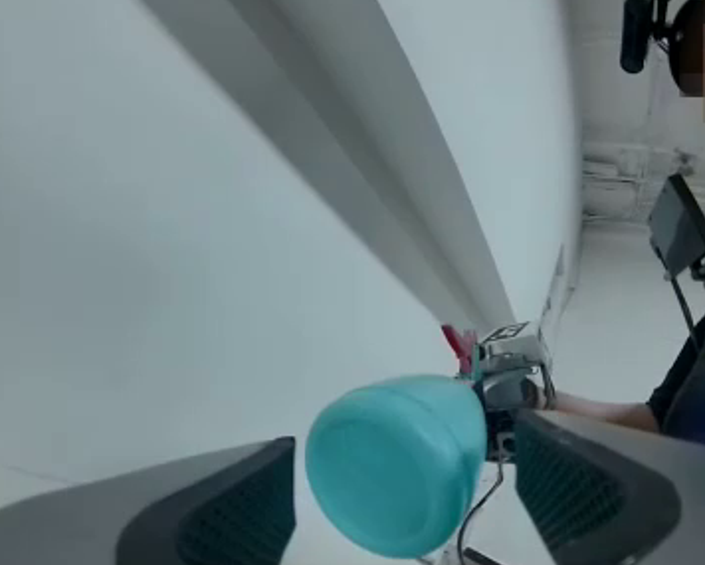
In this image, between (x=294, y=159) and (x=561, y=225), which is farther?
(x=561, y=225)

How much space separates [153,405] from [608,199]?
2991 mm

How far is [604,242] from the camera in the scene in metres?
2.122

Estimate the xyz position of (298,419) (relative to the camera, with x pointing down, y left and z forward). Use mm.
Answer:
(273, 114, 577)

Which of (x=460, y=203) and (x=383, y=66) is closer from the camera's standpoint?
(x=383, y=66)

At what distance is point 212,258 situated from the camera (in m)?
0.409

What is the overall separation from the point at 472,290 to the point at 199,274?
87.7 centimetres

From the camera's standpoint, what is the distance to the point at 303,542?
1.852ft

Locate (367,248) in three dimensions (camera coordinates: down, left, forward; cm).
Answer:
(-7.1, -3.0, 62.6)

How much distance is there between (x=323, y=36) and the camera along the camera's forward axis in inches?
15.02

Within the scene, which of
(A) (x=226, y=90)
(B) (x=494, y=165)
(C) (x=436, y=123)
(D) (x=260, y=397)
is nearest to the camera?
(A) (x=226, y=90)

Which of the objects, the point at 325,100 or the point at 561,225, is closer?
the point at 325,100

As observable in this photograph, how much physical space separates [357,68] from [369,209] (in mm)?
270

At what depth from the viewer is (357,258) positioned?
2.004ft

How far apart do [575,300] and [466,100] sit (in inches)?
95.77

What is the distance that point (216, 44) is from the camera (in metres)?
0.329

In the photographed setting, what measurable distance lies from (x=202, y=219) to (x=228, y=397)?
278 millimetres

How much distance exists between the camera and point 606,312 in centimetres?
192.3

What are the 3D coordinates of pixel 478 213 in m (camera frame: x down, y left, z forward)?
(-0.147, -0.262, 0.581)

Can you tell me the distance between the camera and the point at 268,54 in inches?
14.92

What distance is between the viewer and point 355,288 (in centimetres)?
62.6

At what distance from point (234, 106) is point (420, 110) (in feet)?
0.903

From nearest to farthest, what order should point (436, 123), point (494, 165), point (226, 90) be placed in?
1. point (226, 90)
2. point (436, 123)
3. point (494, 165)
